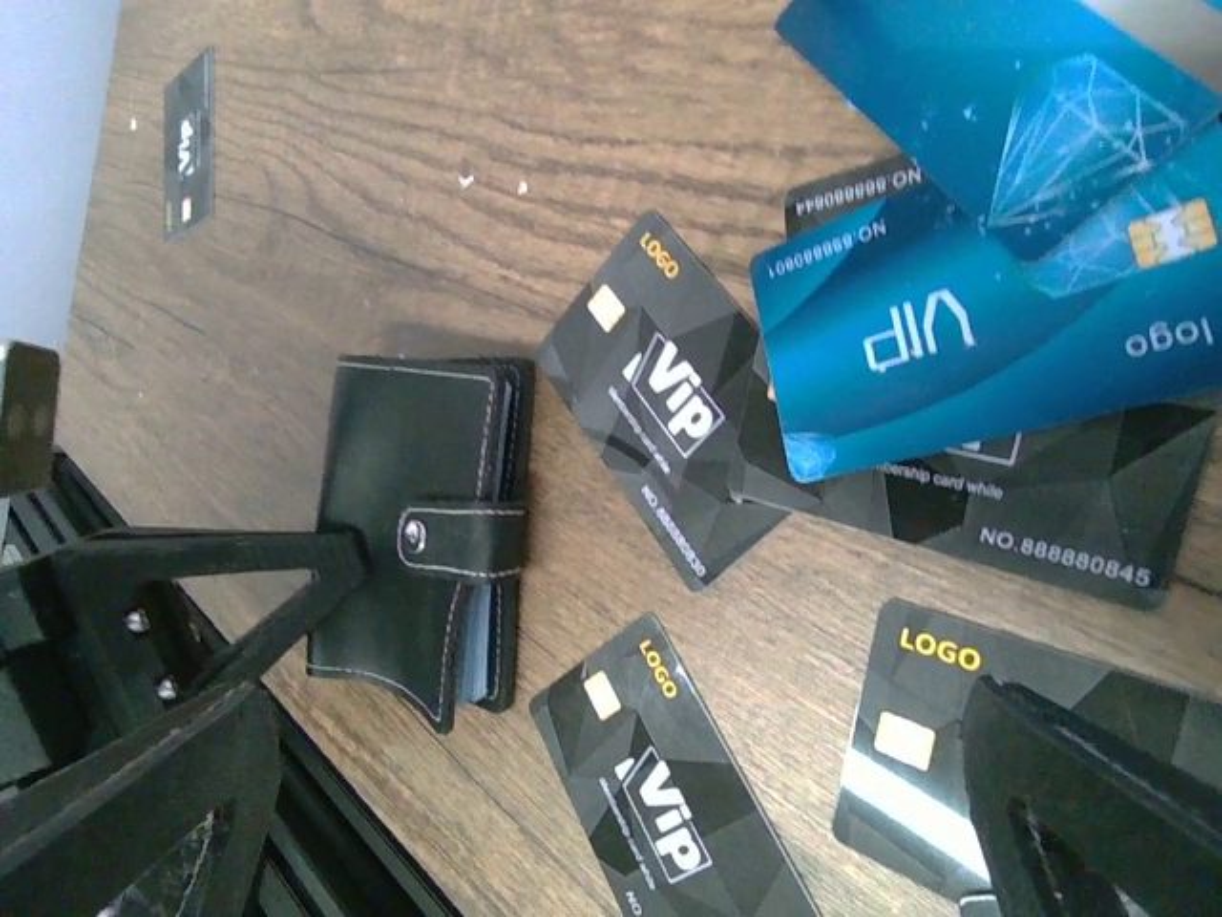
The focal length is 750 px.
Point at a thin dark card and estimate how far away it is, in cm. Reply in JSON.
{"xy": [188, 96], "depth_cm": 37.4}
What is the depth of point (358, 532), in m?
0.239
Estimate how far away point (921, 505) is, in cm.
14.9
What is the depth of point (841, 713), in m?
0.159
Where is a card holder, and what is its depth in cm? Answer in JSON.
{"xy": [430, 434], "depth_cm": 22.0}
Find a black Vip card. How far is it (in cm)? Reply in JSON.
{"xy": [684, 841], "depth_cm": 18.1}
